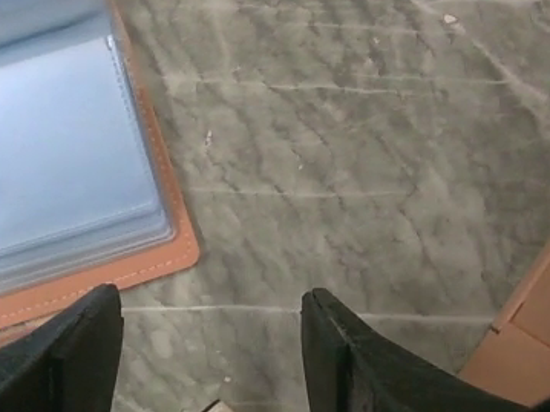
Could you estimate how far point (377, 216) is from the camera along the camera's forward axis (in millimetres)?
202

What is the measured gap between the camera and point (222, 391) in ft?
0.668

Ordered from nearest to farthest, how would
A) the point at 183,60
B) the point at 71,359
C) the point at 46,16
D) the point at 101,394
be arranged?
the point at 71,359 → the point at 101,394 → the point at 46,16 → the point at 183,60

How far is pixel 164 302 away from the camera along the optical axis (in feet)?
0.647

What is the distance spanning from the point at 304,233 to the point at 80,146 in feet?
0.251

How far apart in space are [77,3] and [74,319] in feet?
0.313

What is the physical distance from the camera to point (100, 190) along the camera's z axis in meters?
0.172

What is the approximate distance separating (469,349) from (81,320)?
0.145 m

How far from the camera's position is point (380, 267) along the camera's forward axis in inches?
8.03

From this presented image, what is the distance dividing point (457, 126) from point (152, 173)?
100mm

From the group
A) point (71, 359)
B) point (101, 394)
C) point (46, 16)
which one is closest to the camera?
point (71, 359)

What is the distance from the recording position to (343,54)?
194mm

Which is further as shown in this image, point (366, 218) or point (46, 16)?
point (366, 218)

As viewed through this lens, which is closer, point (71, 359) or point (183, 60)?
point (71, 359)

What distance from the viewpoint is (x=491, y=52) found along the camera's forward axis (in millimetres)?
199

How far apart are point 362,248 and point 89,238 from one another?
0.088 meters

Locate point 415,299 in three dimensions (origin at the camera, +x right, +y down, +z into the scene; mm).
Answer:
(47, 32, 207)

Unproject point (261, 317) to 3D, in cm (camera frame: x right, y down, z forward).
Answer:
(-0.5, 3.8, 20.2)

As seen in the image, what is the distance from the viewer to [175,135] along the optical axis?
0.191 metres

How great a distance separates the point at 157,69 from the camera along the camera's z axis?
0.188 meters

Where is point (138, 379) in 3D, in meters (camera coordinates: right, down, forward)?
(-0.046, 0.059, 0.200)

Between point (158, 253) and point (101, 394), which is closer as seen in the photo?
point (101, 394)

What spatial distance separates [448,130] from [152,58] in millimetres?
98
